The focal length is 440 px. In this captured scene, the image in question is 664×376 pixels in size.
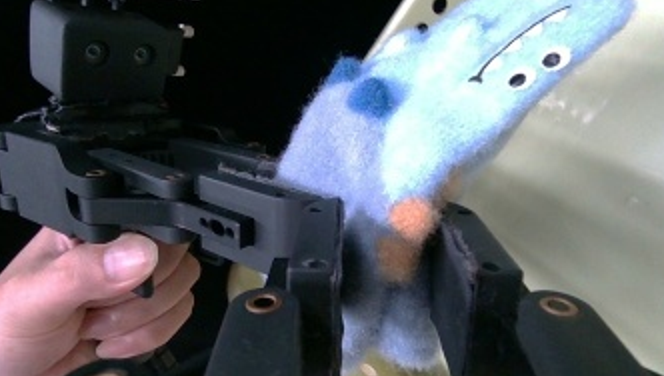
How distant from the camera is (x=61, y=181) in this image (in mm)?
136

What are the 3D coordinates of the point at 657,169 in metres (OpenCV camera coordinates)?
(0.130, -0.008, 0.171)

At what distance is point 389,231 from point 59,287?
12.5 centimetres

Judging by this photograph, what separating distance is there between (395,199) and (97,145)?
0.118m

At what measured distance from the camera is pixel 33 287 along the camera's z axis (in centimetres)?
15.5

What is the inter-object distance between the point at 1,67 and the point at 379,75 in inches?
29.13

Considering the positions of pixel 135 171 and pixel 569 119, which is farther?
pixel 569 119

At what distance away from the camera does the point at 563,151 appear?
0.207m

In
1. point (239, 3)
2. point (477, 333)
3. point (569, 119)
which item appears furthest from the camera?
point (239, 3)

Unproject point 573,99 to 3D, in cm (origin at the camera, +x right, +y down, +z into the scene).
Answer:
(11.9, -4.4, 21.3)

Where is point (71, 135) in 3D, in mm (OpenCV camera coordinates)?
(-90, -18, 152)

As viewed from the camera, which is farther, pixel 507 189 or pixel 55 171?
pixel 507 189

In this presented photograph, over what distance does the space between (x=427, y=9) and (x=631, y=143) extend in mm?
110

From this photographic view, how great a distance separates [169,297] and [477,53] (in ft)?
0.527

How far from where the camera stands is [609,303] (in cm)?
16.6

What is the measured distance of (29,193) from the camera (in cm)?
14.9

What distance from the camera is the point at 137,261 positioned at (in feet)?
0.471

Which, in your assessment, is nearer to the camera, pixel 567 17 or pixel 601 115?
pixel 567 17

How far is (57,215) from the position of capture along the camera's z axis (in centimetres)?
14.1

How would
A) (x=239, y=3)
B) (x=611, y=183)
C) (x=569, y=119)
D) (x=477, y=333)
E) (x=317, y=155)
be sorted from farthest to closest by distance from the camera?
(x=239, y=3)
(x=569, y=119)
(x=611, y=183)
(x=317, y=155)
(x=477, y=333)

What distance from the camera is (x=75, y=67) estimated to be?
156 millimetres

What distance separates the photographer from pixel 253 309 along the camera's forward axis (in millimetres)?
60

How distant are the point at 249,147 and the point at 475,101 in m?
0.114
